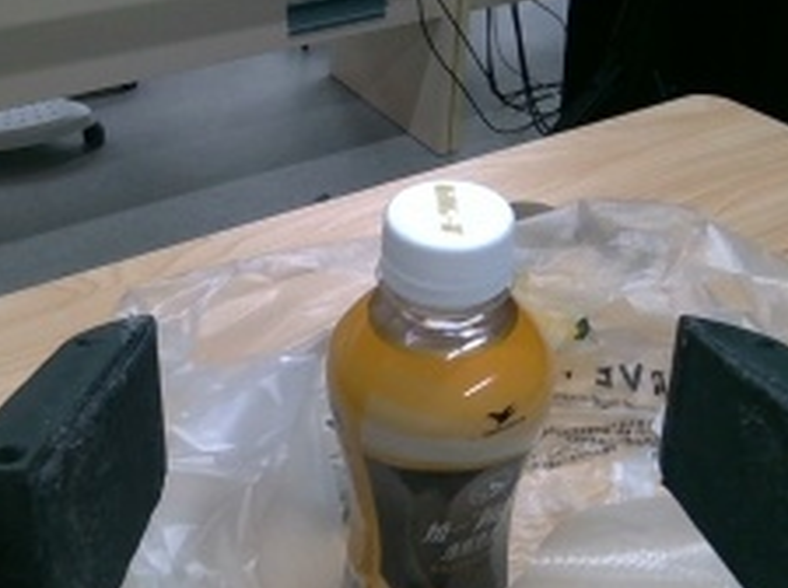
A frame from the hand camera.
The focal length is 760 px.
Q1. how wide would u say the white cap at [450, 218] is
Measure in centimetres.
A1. Looks like 2.8 cm.

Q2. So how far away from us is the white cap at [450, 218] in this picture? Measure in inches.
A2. Around 6.6 in.

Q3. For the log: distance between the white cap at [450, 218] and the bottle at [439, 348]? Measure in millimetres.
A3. 30 mm

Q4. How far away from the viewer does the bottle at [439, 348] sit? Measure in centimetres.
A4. 17.5 cm from the camera.

